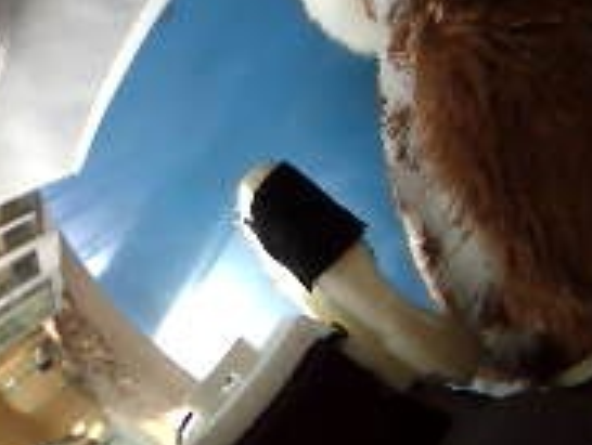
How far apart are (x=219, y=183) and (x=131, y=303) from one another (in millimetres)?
209

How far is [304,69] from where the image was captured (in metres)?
0.086

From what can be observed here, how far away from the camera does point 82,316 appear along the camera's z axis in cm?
265.7

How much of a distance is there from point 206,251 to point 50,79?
128mm

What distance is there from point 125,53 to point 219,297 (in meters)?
0.164

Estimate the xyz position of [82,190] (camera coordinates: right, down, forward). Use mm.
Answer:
(-187, -26, 165)

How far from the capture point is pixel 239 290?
15.6 centimetres

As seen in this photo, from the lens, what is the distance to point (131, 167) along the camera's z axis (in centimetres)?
13.4

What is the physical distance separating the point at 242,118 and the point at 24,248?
2899 mm

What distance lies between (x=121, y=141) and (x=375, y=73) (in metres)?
0.147

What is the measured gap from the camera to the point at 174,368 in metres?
2.064

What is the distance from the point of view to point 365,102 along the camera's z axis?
86 millimetres

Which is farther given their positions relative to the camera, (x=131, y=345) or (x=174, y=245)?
(x=131, y=345)

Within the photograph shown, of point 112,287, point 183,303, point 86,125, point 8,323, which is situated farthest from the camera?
point 8,323

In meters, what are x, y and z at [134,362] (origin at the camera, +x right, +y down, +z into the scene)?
(-1.919, 1.908, 2.522)

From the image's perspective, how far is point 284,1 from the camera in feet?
0.241

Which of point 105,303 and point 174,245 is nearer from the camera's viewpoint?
point 174,245

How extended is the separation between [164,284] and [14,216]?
239.4cm

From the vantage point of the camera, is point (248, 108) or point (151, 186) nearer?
point (248, 108)

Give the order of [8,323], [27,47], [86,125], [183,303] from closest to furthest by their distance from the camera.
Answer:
[27,47] < [86,125] < [183,303] < [8,323]

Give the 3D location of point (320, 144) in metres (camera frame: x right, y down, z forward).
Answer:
(0.011, -0.031, 0.099)

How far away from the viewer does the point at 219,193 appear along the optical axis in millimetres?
123

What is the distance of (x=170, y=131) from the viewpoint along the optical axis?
0.372 feet
